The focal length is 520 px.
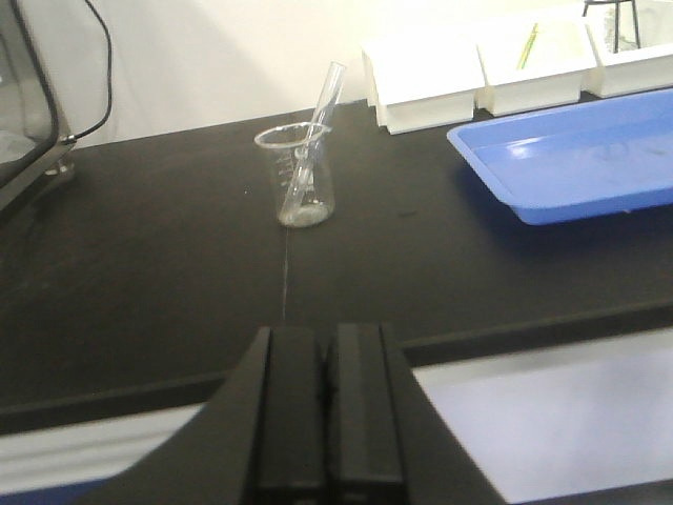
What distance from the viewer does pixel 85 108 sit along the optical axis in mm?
1020

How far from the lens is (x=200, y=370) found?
386 mm

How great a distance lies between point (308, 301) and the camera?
0.441 meters

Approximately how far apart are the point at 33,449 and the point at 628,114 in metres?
0.739

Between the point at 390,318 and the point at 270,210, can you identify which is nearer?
the point at 390,318

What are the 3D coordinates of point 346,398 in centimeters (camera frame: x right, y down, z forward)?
(0.3, 2.8, 8.9)

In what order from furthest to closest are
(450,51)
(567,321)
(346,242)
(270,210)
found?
1. (450,51)
2. (270,210)
3. (346,242)
4. (567,321)

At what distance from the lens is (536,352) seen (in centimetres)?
38.4

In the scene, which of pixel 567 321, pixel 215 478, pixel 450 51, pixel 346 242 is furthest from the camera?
pixel 450 51

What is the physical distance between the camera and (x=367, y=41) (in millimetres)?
993

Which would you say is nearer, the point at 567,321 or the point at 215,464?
the point at 215,464

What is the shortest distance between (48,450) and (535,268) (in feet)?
1.374

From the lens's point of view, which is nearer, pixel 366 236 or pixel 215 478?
pixel 215 478

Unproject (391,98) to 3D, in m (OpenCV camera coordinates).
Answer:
(0.090, -0.196, 0.762)

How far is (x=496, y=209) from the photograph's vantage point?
0.528 m

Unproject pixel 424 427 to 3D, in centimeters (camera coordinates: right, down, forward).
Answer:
(1.5, 3.1, 8.2)

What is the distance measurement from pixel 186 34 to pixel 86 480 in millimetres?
789

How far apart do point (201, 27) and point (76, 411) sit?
30.66 inches

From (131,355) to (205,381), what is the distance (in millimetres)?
79

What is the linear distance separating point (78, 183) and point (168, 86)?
281 mm

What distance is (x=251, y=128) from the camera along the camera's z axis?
3.169 ft

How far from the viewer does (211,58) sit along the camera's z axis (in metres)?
0.992

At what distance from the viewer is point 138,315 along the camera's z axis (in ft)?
1.522
